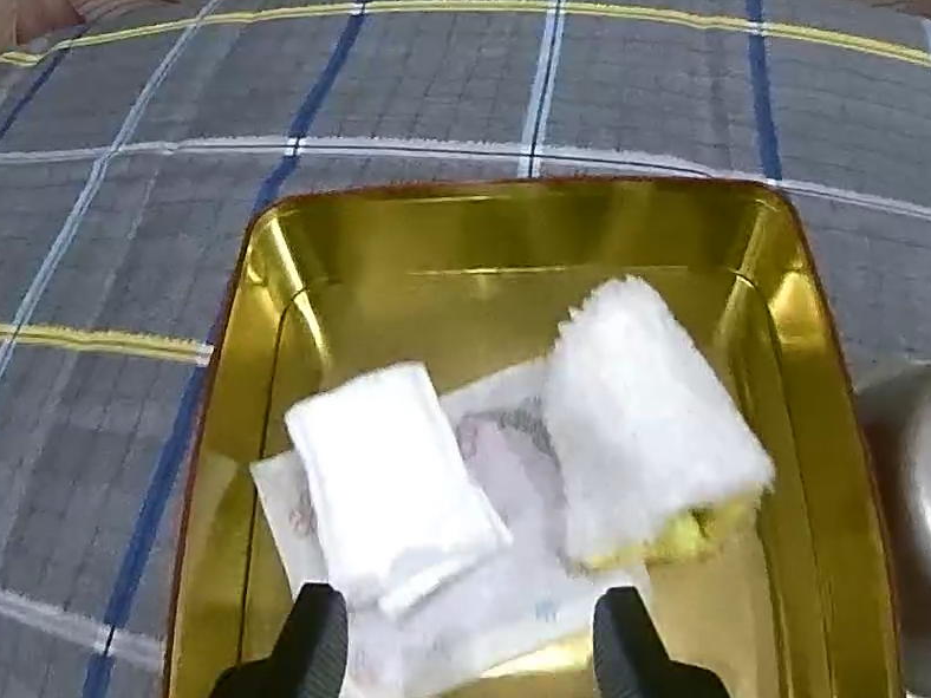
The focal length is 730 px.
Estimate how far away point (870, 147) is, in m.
0.279
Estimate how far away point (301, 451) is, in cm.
20.0
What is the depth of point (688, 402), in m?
0.174
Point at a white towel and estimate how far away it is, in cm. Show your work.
Position in the image: (404, 517)
Edges: (334, 390), (434, 588)
Size in the image = √((434 - 334)² + (588 - 390)²) = 222 px
Real size ≈ 6.2 cm
Depth = focal length · real size / size in the image = 730 · 6.2 / 222 = 20.4 cm
